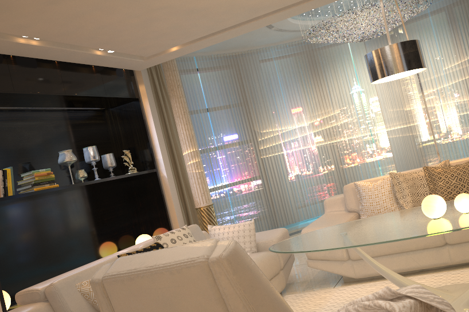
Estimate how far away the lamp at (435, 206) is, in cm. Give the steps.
Opposite edges: (421, 206), (446, 206)
True size ≈ 15.1 cm
Apparent size = 446 - 421 = 25 px
Focal length ≈ 510 px
Depth = focal length · true size / apparent size = 510 · 15.1 / 25 = 308.0 cm
